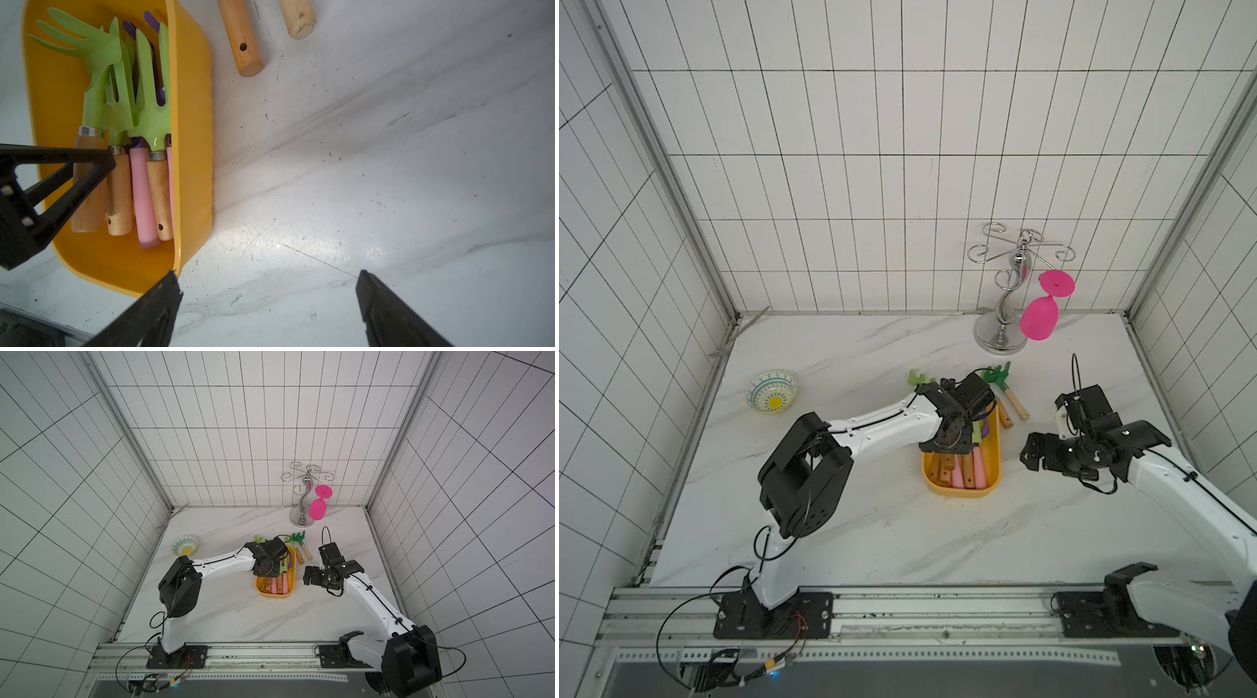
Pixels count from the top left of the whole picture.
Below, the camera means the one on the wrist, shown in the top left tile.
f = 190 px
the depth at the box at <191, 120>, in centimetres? 15.0 centimetres
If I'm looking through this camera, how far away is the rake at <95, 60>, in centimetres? 18.4 centimetres
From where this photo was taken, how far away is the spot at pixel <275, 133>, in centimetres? 18.0 centimetres
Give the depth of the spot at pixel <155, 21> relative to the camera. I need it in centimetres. 17.3 centimetres
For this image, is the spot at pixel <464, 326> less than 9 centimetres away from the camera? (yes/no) no
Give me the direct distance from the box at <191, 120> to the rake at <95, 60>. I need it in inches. 5.0 inches
